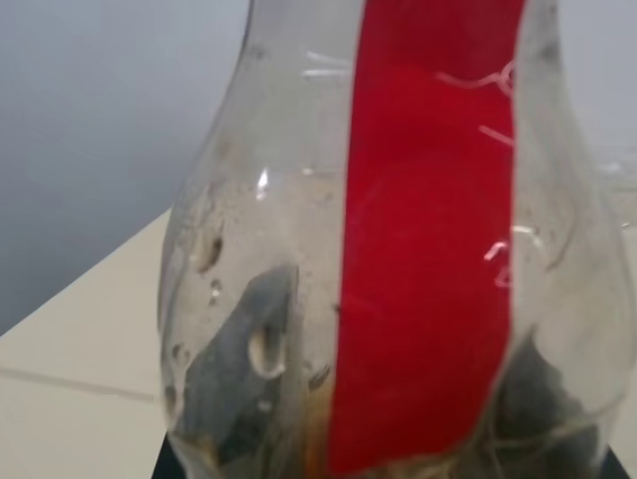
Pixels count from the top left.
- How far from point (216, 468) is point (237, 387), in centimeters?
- ~5.6cm
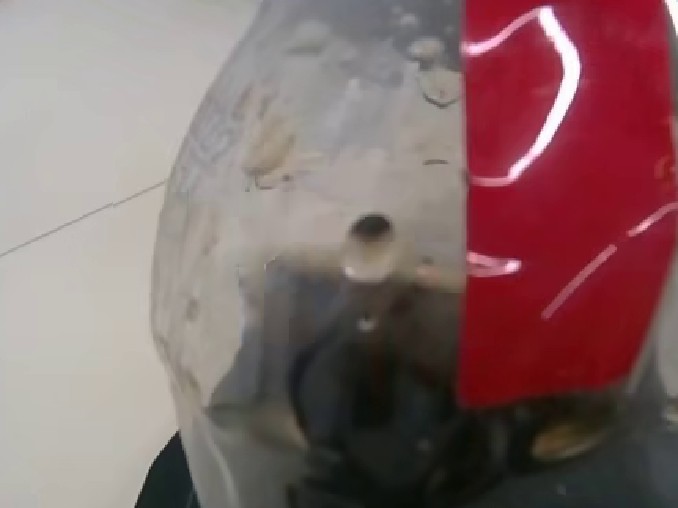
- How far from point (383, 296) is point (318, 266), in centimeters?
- ~2.5cm
